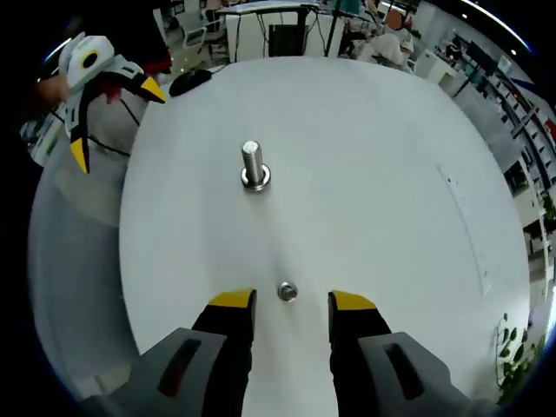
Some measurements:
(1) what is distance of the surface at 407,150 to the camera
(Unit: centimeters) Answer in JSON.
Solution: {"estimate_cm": 27.2}
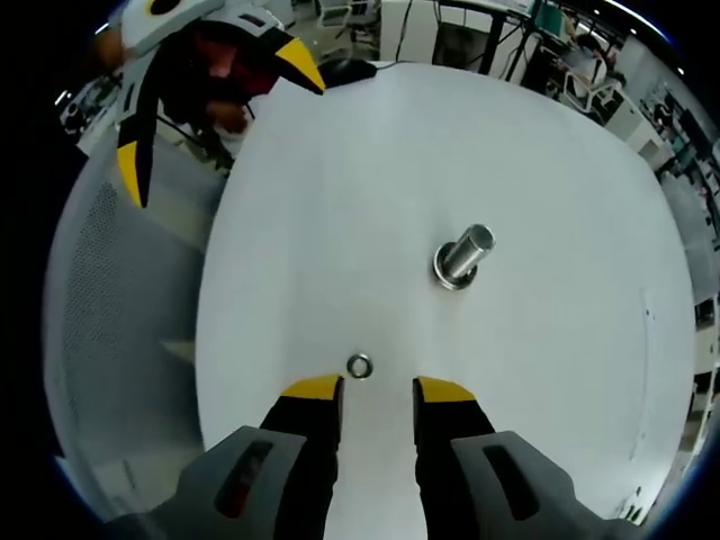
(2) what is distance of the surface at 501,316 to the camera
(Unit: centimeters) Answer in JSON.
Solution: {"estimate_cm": 17.5}
